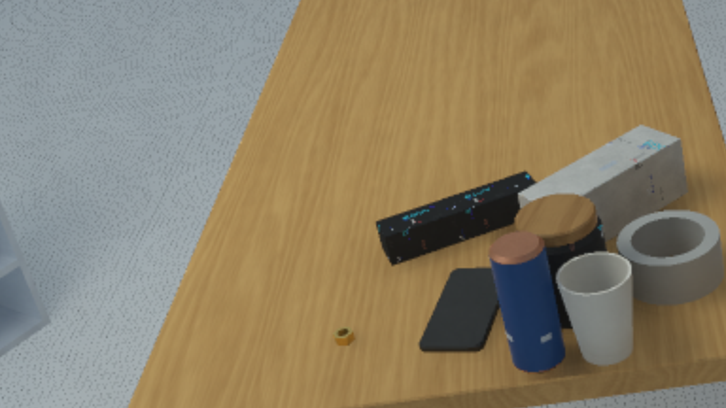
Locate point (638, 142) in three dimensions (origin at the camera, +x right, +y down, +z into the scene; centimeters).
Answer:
(31.2, -6.9, 144.5)

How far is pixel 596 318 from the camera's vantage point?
3.915 feet

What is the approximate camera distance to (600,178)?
4.577 feet

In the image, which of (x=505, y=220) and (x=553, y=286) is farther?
(x=505, y=220)

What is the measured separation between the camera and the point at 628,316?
1207mm

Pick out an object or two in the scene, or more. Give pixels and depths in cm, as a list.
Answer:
- box (622, 178): 139.9 cm
- cup (604, 310): 118.8 cm
- can (528, 301): 119.8 cm
- phone (462, 312): 135.0 cm

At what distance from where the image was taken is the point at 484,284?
1.386m

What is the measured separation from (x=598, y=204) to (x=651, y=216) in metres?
0.066

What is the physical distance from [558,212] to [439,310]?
17.9 centimetres

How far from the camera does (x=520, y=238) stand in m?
1.206

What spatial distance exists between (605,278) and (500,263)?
0.124 m

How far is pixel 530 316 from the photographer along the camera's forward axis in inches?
47.50

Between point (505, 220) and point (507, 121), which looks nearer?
point (505, 220)

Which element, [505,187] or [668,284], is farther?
[505,187]

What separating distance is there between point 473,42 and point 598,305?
890 mm

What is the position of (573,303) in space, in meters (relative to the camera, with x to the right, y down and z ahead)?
(0.196, 0.093, 1.195)

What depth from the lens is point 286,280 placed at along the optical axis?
1.509m

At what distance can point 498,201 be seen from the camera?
1478 millimetres
